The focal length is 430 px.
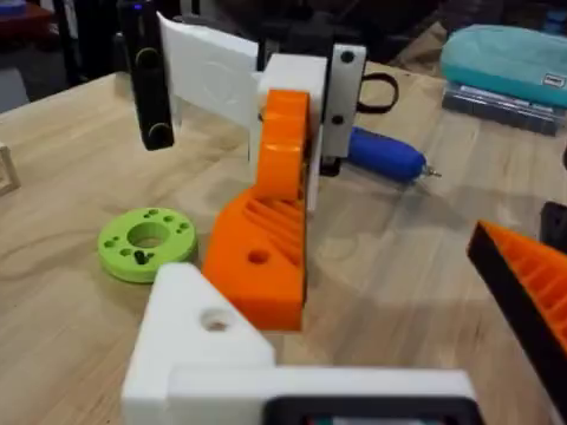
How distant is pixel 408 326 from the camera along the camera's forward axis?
0.369m

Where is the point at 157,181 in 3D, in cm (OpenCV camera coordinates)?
(-14.8, -3.7, 50.3)

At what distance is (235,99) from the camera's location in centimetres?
29.8

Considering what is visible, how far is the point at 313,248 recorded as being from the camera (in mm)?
435

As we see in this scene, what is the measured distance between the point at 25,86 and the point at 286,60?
1.514m

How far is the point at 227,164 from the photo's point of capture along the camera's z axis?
1.799 ft

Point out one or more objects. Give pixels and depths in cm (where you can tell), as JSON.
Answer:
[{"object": "blue screwdriver", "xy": [383, 154], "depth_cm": 53.9}, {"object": "holder", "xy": [194, 342], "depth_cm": 10.2}, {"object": "lime-green ring", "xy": [145, 241]}, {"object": "orange ribbed wedge", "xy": [258, 255]}, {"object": "teal pouch", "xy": [519, 65], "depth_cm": 75.3}]

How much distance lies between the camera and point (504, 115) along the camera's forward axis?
74.0cm

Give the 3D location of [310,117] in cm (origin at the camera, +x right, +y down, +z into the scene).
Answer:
(1.3, -4.6, 21.1)

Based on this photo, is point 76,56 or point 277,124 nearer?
point 277,124

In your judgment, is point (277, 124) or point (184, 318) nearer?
point (184, 318)

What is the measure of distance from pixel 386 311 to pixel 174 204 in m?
0.248

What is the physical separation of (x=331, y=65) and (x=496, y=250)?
14.1 cm

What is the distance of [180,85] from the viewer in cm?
32.5

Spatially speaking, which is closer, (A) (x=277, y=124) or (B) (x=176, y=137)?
(A) (x=277, y=124)

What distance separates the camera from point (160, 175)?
513 millimetres

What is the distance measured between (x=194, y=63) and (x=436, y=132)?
49.2 cm

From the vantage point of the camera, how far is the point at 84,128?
0.588 meters
